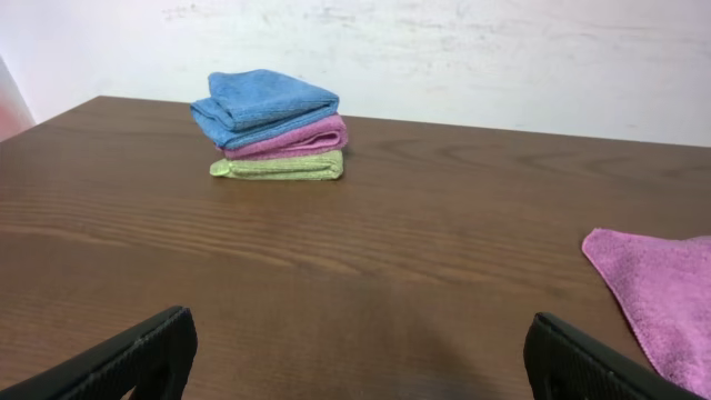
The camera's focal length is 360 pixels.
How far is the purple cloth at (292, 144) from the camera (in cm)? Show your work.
Actual size ≈ 12.5 cm
Edges: (245, 159), (345, 129)
Apparent size = √((345 - 245)² + (159 - 129)²) = 104 px
Depth = focal length · actual size / apparent size = 360 · 12.5 / 104 = 43.3 cm
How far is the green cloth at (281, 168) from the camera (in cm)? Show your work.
Actual size ≈ 15.4 cm
Edges: (212, 174), (342, 164)
Apparent size = √((342 - 212)² + (174 - 164)²) = 130 px
Depth = focal length · actual size / apparent size = 360 · 15.4 / 130 = 42.6 cm
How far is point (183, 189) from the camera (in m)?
0.414
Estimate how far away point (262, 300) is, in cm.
29.1
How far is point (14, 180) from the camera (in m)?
0.415
